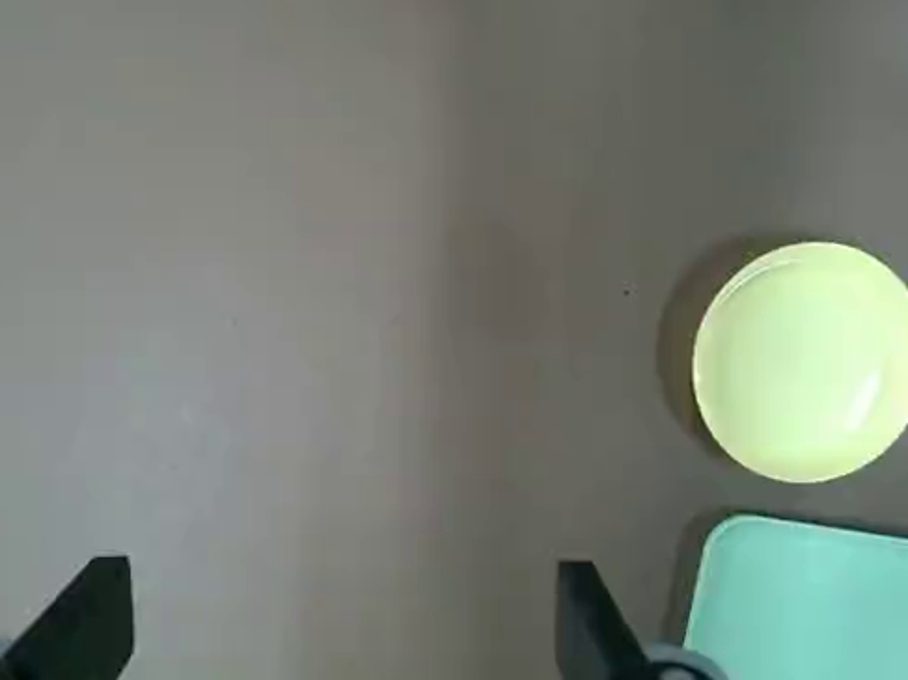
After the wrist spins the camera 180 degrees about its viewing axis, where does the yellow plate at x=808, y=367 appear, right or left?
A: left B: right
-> A
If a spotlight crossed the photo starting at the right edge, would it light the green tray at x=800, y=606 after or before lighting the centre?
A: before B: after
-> A
